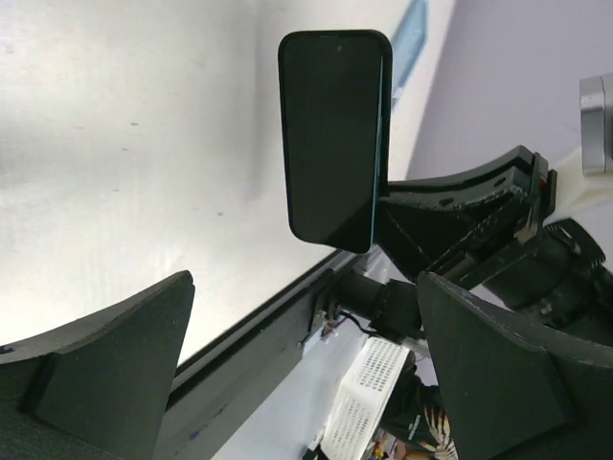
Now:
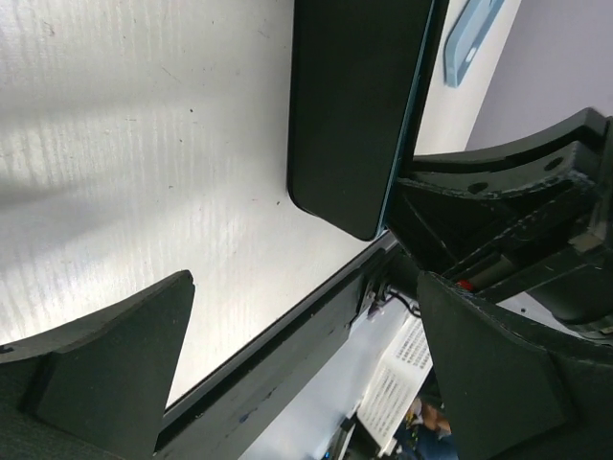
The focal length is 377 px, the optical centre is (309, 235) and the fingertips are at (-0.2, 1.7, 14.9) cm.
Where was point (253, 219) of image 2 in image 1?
[195, 230]
